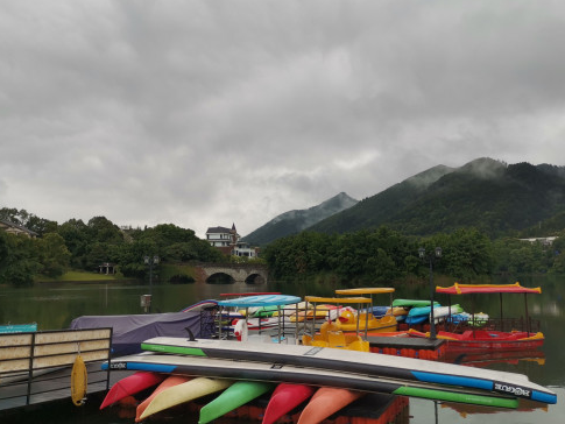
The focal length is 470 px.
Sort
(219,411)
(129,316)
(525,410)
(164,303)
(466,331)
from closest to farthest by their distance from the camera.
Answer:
(219,411) → (525,410) → (129,316) → (466,331) → (164,303)

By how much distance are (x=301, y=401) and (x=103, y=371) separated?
592 centimetres

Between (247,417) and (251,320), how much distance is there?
54.3 feet

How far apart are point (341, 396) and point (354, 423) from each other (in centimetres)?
97

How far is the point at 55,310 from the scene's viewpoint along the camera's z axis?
131ft

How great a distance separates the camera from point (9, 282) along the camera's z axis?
73.4 metres

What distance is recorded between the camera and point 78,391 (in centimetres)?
1045

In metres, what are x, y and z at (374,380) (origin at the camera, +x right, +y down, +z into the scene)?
(1.91, 3.48, 9.73)

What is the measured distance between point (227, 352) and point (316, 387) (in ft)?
7.97

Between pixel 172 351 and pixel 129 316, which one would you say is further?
pixel 129 316

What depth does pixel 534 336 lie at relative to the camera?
70.0ft

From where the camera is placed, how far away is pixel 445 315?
1029 inches

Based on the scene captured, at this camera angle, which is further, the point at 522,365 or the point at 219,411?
the point at 522,365

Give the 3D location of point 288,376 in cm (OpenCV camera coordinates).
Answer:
(14, 355, 1021)

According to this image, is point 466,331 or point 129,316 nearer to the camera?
point 129,316

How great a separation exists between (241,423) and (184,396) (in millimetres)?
1578

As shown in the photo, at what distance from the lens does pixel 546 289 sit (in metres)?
66.1

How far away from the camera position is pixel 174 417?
1137 cm

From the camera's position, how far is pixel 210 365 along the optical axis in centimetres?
1110

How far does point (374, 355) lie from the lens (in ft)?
37.3

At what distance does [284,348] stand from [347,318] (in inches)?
477

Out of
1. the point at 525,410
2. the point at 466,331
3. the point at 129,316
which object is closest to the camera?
the point at 525,410

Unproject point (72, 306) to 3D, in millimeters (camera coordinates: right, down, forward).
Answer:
(-18622, 8498, 43240)
